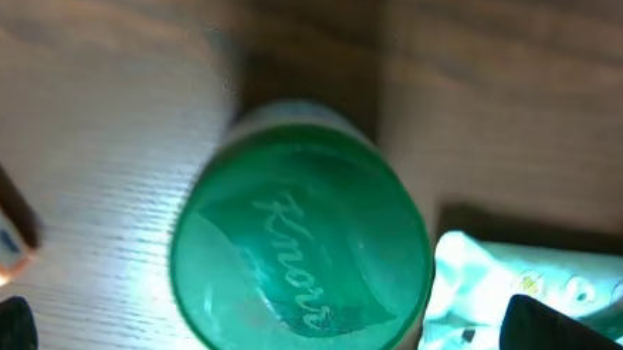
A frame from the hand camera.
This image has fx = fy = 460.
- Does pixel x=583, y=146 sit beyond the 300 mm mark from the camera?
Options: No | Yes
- No
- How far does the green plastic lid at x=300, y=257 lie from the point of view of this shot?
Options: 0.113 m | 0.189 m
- 0.113 m
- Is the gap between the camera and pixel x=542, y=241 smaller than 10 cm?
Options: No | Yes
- No
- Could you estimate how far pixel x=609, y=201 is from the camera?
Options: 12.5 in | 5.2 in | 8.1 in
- 8.1 in
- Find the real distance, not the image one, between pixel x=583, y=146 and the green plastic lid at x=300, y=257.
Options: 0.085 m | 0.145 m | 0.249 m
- 0.145 m
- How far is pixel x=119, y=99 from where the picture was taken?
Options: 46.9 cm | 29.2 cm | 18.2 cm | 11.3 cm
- 18.2 cm
